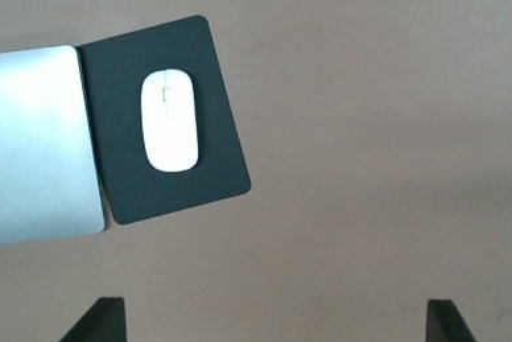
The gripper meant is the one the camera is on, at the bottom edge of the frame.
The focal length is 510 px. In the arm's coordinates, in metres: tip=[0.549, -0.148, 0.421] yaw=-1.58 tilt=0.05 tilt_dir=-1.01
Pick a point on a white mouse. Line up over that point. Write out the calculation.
White mouse: at (169, 130)
Where the gripper would land: (283, 165)
Offset right in the image ≈ -0.123 m
Offset up in the image ≈ 0.044 m
Image right, in the arm's axes = (cos(yaw), sin(yaw)) = (cos(-1.58), sin(-1.58)) = (-0.009, -1.000)
Image up, in the arm's axes = (-sin(yaw), cos(yaw)) = (1.000, -0.009)
Move = offset right × image right + offset up × image up = -0.123 × (-0.009, -1.000) + 0.044 × (1.000, -0.009) = (0.045, 0.123) m
Target = tip + move = (0.549, -0.148) + (0.045, 0.123) = (0.594, -0.025) m
Distance to move = √(0.045² + 0.123²) = 0.131 m
Lined up before moving (within 0.02 m)? 0.131 ≥ 0.02, so no
